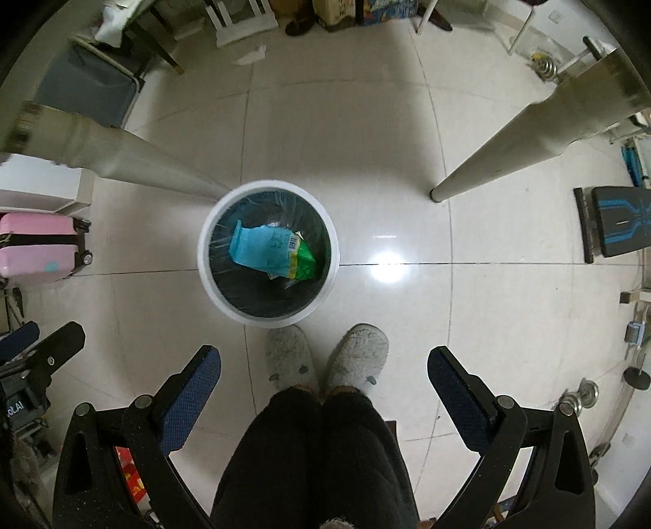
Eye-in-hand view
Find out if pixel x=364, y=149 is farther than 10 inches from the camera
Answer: yes
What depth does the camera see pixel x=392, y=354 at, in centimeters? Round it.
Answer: 73 centimeters
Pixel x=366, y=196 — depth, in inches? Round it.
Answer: 27 inches
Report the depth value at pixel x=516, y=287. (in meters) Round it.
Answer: 0.71 meters
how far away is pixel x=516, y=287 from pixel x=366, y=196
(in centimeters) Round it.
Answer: 63 centimeters
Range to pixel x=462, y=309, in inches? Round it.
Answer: 28 inches
